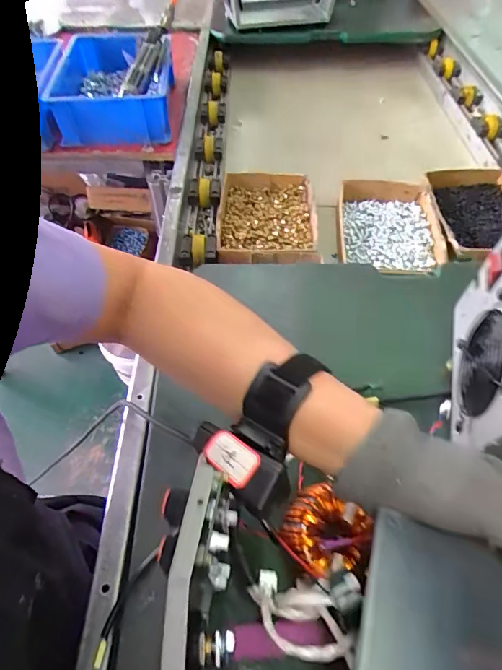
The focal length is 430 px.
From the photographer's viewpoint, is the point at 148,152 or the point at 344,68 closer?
the point at 148,152

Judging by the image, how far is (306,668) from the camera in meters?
0.289

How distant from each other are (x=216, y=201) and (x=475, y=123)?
1.821 feet

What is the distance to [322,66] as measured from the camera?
107.5 cm

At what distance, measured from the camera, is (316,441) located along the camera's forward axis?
0.867ft

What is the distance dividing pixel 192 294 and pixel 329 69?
1.032 m

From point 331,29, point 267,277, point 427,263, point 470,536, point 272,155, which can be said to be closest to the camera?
point 470,536

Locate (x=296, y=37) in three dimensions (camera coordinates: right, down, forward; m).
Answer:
(0.110, -0.713, 1.022)

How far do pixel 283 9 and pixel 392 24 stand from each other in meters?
0.328

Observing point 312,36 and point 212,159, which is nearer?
point 212,159

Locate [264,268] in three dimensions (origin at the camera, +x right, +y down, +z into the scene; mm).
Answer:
(17, -86, 552)

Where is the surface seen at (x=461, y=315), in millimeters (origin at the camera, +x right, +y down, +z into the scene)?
(211, -19, 425)

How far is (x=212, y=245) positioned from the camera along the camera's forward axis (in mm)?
625

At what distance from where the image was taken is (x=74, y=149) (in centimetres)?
74.1

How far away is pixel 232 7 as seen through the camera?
101.0cm

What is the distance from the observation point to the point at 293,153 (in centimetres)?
115.1

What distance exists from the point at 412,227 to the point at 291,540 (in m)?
0.552

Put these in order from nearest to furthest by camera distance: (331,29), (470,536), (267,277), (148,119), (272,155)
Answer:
1. (470,536)
2. (267,277)
3. (148,119)
4. (331,29)
5. (272,155)

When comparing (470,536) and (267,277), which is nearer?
(470,536)

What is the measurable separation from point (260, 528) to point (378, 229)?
0.519 meters

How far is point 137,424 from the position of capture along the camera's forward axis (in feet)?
1.349

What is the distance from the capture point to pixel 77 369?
138.6 cm

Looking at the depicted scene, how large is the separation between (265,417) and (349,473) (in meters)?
0.061
